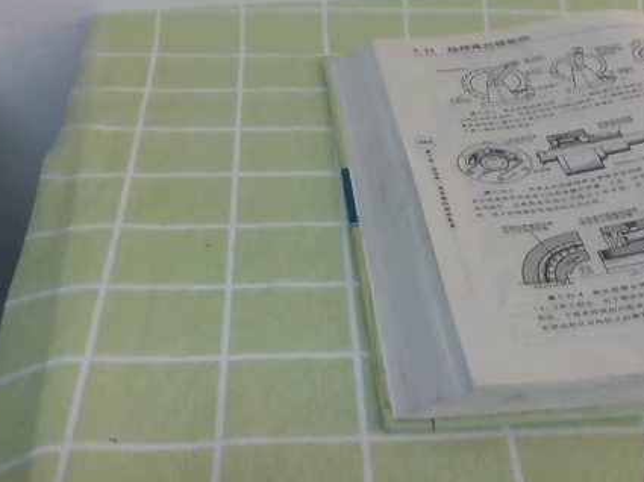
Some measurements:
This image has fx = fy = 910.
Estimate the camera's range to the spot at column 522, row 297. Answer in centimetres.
34.3 cm

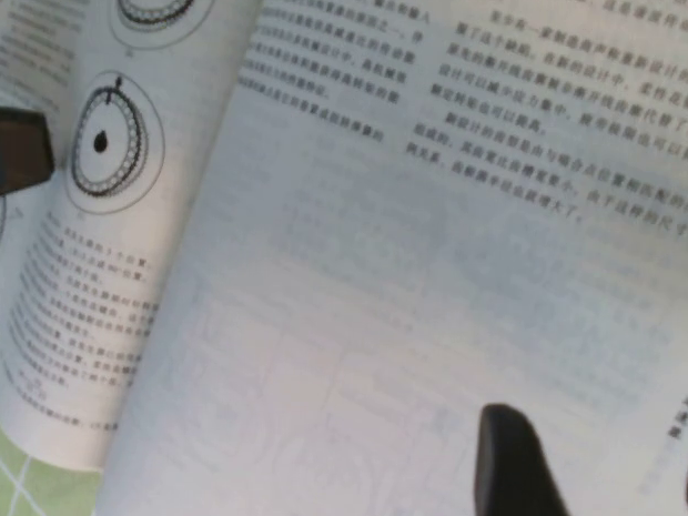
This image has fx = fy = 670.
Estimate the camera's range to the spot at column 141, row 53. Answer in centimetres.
23.2 cm

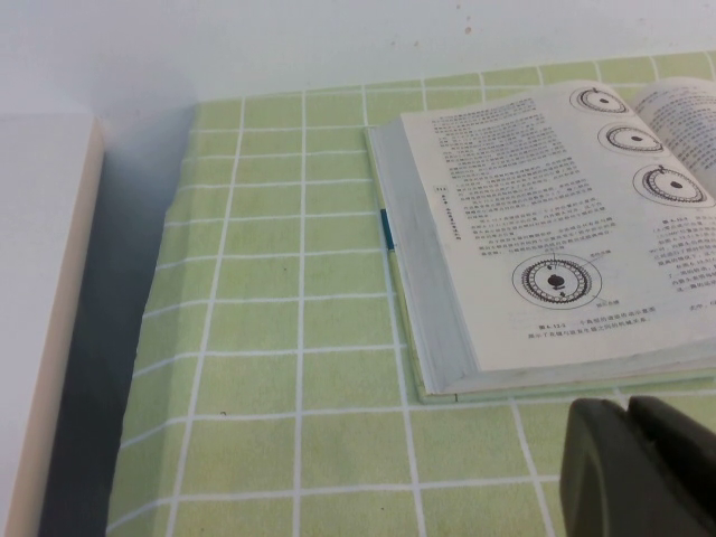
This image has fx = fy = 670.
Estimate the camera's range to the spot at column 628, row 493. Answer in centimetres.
8.1 cm

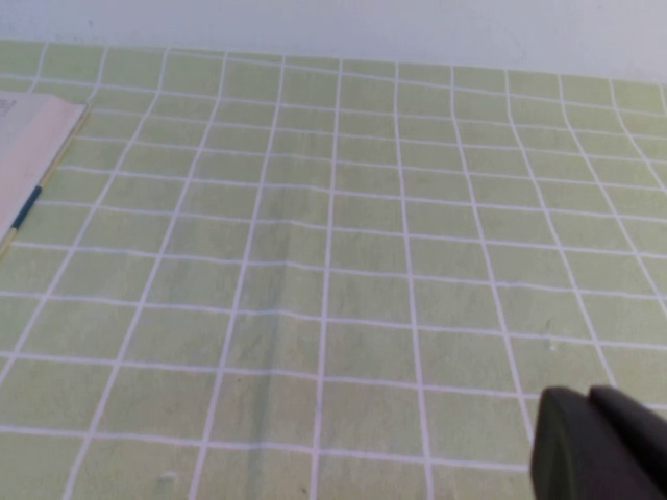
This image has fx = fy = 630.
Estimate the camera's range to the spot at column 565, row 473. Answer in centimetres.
9.4 cm

